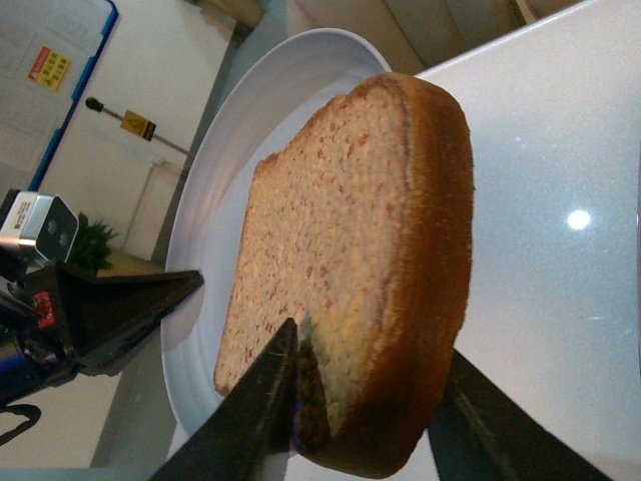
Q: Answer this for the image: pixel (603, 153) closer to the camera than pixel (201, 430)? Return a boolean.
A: false
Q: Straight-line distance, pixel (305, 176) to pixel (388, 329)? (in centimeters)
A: 7.7 cm
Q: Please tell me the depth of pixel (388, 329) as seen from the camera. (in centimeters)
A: 6.8 cm
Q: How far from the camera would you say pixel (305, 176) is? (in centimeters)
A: 13.3 cm
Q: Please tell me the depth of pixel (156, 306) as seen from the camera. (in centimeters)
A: 25.1 cm
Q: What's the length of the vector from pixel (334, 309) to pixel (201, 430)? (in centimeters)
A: 3.6 cm
